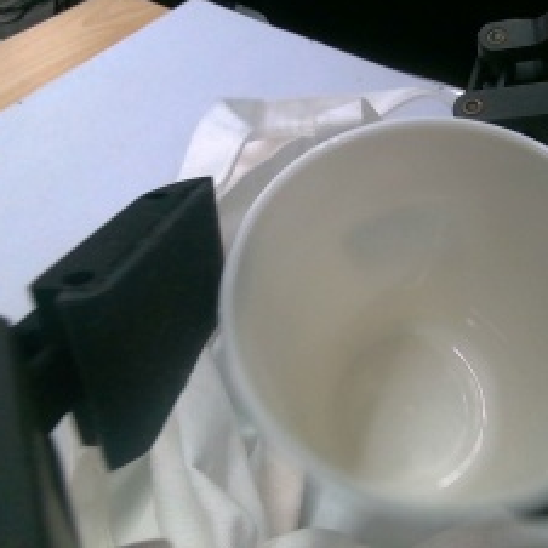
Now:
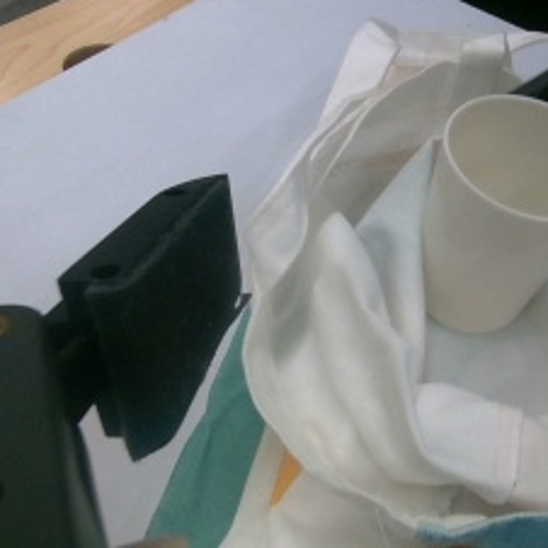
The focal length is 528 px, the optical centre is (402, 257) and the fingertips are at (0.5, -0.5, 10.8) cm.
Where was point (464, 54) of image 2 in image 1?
[319, 127]
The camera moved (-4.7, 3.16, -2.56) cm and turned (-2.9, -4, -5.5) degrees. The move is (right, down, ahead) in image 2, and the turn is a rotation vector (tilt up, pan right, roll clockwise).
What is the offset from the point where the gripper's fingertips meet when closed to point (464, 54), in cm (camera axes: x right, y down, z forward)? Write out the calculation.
Match in image 1: (319, 127)
Lens distortion: small
Corrected for the turn = (319, 127) rotated by (2.9, 4, 5.5) degrees = (370, 94)
Disparity in x = 370 - 464 = -94 px
Pixels from centre = 370 - 402 = -32 px
Depth = (focal length * move right - pixels from centre * move ahead) / disparity = (528 * (-4.7) - (-32) * (-2.56)) / (-94) = (-2481.6 - 81.92) / (-94) = -2563.52 / (-94) = 27.3 cm
Right of the camera = (x - centre x) * depth / focal length = (464 - 402) * 27.3 / 528 = 3.2 cm
Down from the camera = (y - centre y) * depth / focal length = (54 - 257) * 27.3 / 528 = -10.5 cm
Offset = (right, down, depth) - fingertips = (3.2, -10.5, 27.3) - (0.5, -0.5, 10.8) = (2.7, -10.0, 16.5) cm
Between the fingers? no
